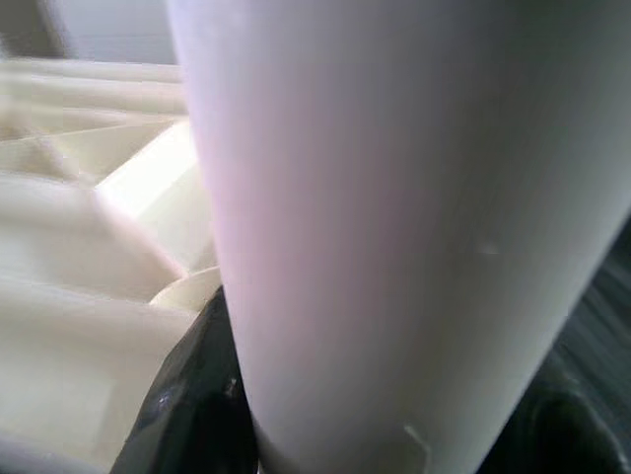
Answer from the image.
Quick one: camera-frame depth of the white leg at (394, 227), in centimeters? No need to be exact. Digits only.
5
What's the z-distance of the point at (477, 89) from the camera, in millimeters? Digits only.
38
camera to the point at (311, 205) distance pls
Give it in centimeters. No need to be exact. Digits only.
5
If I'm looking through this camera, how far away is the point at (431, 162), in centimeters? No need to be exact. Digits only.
4
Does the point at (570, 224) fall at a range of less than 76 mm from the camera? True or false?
True.
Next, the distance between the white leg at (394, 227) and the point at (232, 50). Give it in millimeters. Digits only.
27
